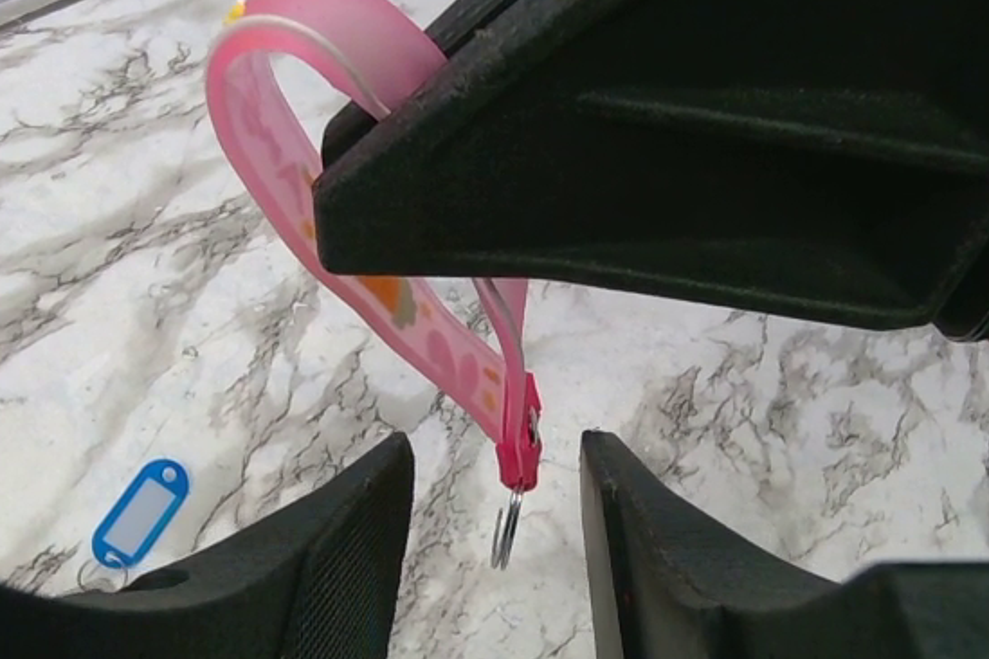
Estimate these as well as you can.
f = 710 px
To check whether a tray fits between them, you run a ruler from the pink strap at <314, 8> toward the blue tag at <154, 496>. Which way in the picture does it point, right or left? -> left
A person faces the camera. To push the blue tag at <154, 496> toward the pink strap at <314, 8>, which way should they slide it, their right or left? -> left
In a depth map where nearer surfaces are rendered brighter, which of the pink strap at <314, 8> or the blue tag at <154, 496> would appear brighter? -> the pink strap
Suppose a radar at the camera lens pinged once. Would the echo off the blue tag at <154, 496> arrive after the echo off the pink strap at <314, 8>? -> yes
